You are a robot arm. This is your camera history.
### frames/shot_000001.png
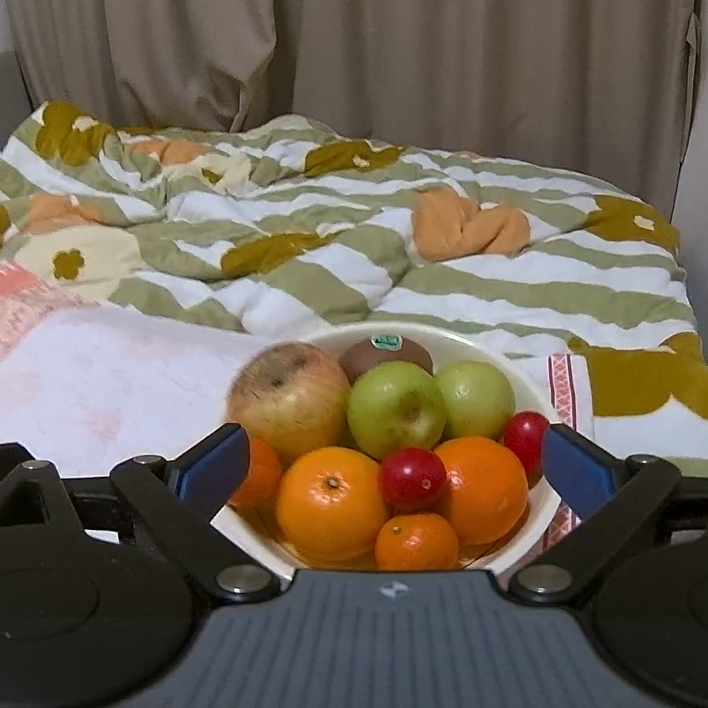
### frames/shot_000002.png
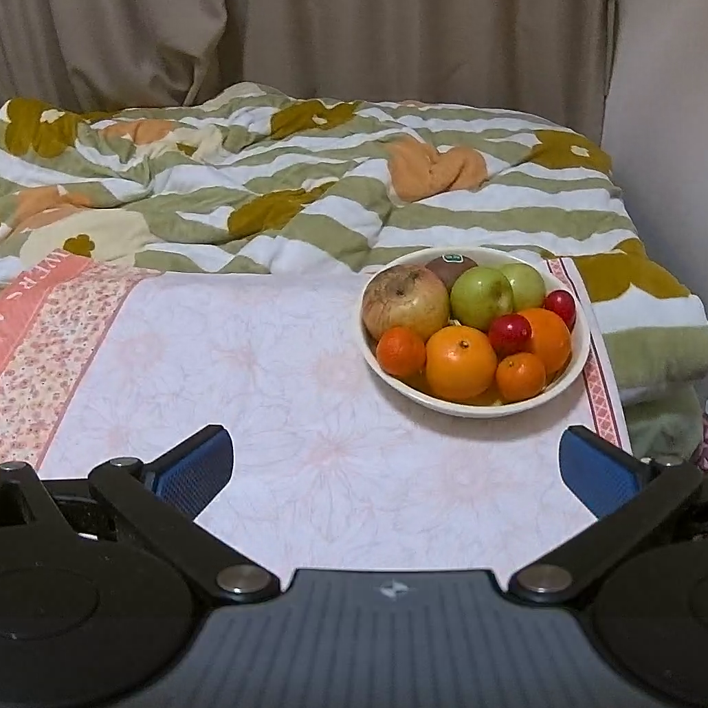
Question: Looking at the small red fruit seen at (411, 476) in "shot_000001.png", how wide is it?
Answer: 3.1 centimetres

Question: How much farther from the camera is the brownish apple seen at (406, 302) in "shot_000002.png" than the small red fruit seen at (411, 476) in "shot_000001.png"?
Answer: 17.5 centimetres

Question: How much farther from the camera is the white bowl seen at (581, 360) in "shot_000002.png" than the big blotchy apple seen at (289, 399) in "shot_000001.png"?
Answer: 13.1 centimetres

